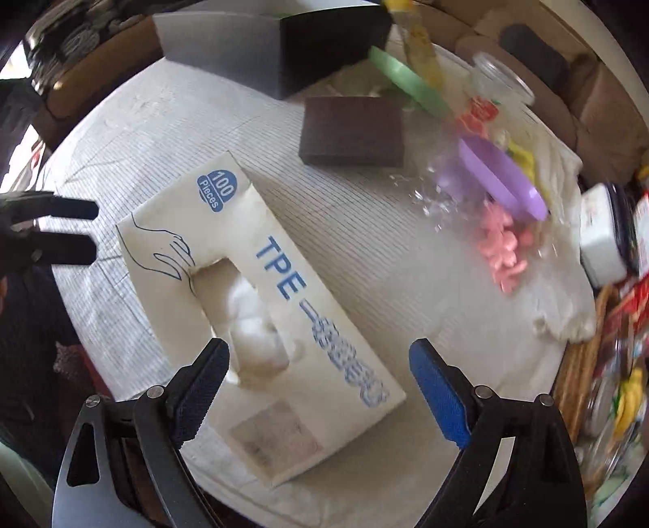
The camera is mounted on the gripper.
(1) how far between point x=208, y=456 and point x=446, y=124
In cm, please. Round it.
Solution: 50 centimeters
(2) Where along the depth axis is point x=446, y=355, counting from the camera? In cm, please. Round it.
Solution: 21 centimeters
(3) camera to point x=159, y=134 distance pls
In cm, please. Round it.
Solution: 25 centimeters
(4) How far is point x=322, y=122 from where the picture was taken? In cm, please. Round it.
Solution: 23 centimeters
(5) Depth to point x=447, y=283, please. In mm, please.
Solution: 229 millimeters
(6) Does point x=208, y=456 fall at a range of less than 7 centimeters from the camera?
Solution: no
